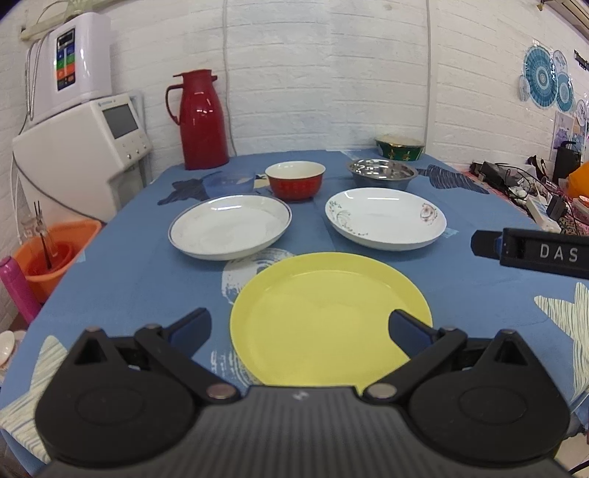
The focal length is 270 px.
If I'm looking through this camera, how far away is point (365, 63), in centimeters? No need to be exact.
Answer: 72cm.
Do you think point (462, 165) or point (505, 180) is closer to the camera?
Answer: Point (505, 180).
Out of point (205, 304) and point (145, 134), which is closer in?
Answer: Point (205, 304).
